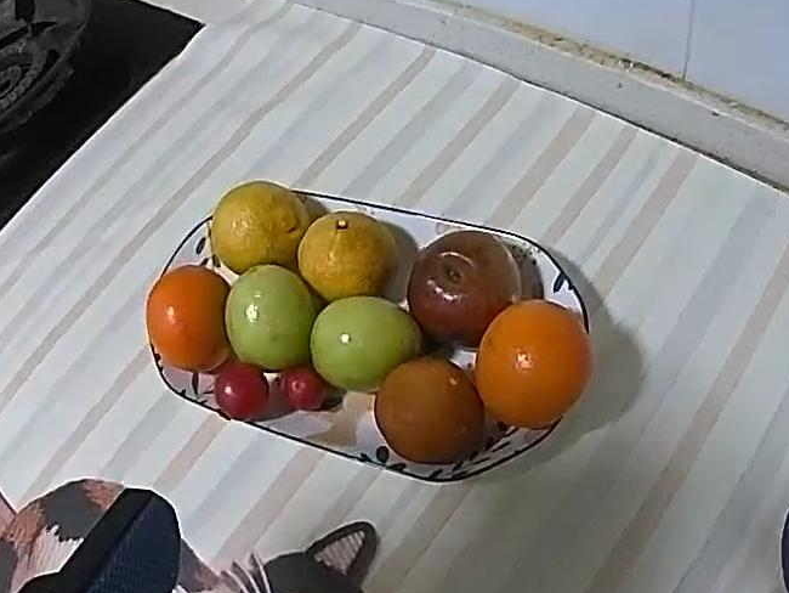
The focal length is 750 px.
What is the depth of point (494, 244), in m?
0.41
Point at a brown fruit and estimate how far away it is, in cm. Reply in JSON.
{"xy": [425, 405], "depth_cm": 36.5}
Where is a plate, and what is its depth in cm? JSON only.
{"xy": [345, 427], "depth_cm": 41.3}
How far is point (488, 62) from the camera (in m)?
0.57
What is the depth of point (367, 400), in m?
0.43
